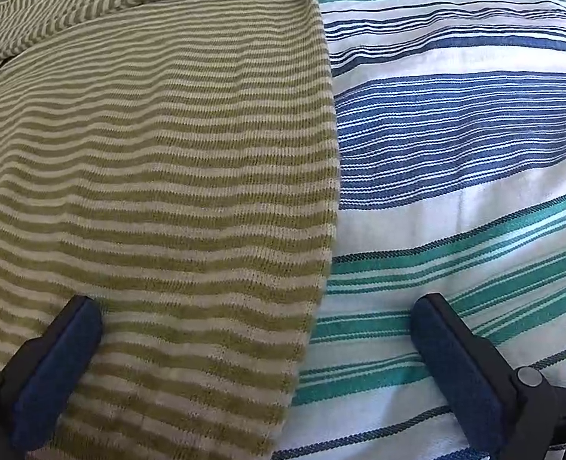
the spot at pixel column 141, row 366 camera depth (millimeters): 85
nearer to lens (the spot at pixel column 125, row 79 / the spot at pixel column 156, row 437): spot at pixel column 156, row 437
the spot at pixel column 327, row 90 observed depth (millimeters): 132
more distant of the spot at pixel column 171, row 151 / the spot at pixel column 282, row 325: spot at pixel column 171, row 151
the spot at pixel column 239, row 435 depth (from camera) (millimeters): 75
